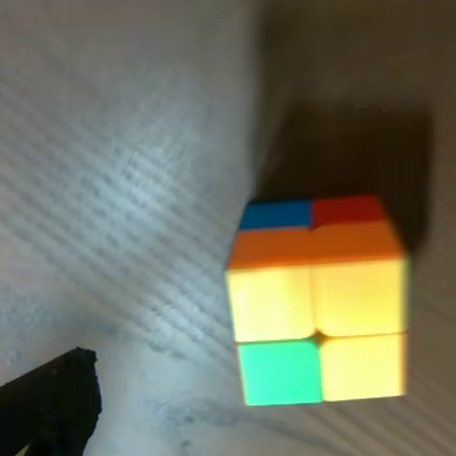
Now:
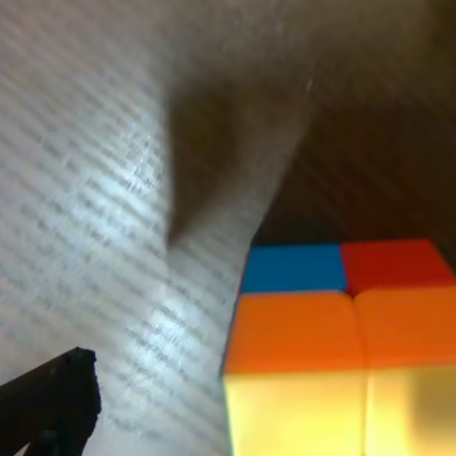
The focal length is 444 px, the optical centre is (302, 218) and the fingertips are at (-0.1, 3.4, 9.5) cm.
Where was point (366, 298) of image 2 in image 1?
[322, 229]
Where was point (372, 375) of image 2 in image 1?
[317, 268]
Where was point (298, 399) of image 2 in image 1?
[272, 285]
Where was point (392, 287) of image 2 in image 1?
[341, 223]
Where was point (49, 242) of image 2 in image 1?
[101, 206]
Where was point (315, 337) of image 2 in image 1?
[283, 250]
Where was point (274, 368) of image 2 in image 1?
[256, 266]
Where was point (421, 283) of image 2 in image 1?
[361, 220]
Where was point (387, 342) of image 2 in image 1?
[329, 251]
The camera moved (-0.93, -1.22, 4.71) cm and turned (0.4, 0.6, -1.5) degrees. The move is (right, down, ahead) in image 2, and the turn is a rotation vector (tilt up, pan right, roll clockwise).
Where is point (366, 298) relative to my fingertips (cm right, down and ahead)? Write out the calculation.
Same point in image 1: (322, 229)
Lens distortion: small
Without the rotation = (322, 229) rotated by (-0.4, -0.6, 1.5) degrees = (317, 233)
Shift in y = 233 - 298 = -65 px
Pixels from centre = 233 - 218 = 15 px
Depth = (focal length * move down - pixels from centre * move ahead) / shift = (444 * (-1.22) - 15 * 4.71) / (-65) = (-541.68 - 70.65) / (-65) = -612.33 / (-65) = 9.4 cm
Right of the camera = (x - centre x) * depth / focal length = (366 - 302) * 9.4 / 444 = 1.4 cm
Down from the camera = (y - centre y) * depth / focal length = (298 - 218) * 9.4 / 444 = 1.7 cm
Offset = (right, down, depth) - fingertips = (1.4, 1.7, 9.4) - (-0.1, 3.4, 9.5) = (1.5, -1.7, -0.1) cm
Would closing now pinch that exact spot? maybe
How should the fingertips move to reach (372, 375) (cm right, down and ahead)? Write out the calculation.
Same point in image 1: (317, 268)
Lens distortion: small
Without the rotation = (317, 268) rotated by (-0.4, -0.6, 1.5) degrees = (311, 271)
Shift in y = 271 - 375 = -104 px
Pixels from centre = 271 - 218 = 53 px
Depth = (focal length * move down - pixels from centre * move ahead) / shift = (444 * (-1.22) - 53 * 4.71) / (-104) = (-541.68 - 249.63) / (-104) = -791.31 / (-104) = 7.6 cm
Right of the camera = (x - centre x) * depth / focal length = (372 - 302) * 7.6 / 444 = 1.2 cm
Down from the camera = (y - centre y) * depth / focal length = (375 - 218) * 7.6 / 444 = 2.7 cm
Offset = (right, down, depth) - fingertips = (1.2, 2.7, 7.6) - (-0.1, 3.4, 9.5) = (1.3, -0.7, -1.9) cm
Would closing now pinch that exact spot? maybe
